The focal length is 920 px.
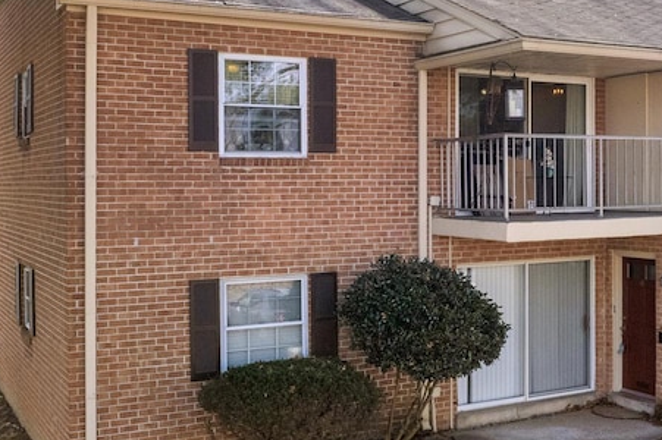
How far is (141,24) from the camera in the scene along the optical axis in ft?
33.9

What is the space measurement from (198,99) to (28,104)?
290cm

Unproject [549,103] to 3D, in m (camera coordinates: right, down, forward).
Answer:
(3.20, -1.70, 13.13)

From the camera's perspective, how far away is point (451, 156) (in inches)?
466

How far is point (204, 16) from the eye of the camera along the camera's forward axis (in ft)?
34.4

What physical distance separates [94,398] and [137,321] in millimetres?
849

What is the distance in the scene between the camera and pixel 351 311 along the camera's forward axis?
10895 mm

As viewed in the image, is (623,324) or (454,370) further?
(623,324)

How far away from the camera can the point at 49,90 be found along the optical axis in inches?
439

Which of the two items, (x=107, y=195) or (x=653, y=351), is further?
(x=653, y=351)

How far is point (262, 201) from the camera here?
11015 mm

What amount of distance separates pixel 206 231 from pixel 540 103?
5251mm

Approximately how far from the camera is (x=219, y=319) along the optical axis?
10862mm

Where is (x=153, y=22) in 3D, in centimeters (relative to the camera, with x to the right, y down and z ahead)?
(-192, -219, 1038)

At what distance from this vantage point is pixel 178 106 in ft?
34.7

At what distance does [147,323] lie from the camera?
10.6 meters

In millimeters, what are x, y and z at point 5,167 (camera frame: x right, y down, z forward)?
(-4725, -833, 14629)

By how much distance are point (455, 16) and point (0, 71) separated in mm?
7509

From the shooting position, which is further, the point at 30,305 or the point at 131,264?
the point at 30,305

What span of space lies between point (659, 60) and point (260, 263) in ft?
17.6

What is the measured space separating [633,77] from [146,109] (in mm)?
6762
